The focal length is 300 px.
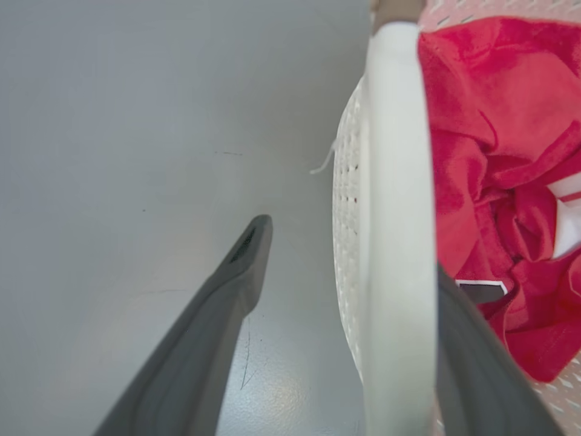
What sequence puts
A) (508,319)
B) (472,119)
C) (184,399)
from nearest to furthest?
(184,399)
(472,119)
(508,319)

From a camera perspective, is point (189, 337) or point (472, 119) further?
point (472, 119)

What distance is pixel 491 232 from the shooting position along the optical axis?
0.549 ft

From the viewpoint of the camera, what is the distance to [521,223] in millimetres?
160

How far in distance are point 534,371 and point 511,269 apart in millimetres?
57

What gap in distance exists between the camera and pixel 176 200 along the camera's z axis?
0.203 metres

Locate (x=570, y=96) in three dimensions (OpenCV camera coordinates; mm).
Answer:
(129, -56, 119)

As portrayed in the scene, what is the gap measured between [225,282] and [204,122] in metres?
0.145

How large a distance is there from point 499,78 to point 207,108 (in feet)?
0.540

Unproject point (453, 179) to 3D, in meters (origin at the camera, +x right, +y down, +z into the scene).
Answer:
(0.072, -0.017, 0.123)

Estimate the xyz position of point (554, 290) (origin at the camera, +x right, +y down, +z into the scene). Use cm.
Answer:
(15.6, 4.3, 15.8)

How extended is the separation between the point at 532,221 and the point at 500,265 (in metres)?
0.031

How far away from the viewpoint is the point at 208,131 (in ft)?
0.648

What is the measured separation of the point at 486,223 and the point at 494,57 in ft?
0.307

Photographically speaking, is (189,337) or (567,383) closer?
(189,337)

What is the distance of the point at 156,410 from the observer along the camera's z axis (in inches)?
2.23

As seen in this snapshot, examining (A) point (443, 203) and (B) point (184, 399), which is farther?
(A) point (443, 203)

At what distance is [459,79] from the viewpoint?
0.369 ft

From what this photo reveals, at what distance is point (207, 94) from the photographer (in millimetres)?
194

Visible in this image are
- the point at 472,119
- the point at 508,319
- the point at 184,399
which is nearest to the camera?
the point at 184,399

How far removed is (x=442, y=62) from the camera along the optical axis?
0.113m

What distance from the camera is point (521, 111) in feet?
0.383

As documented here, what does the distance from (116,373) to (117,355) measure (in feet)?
0.041
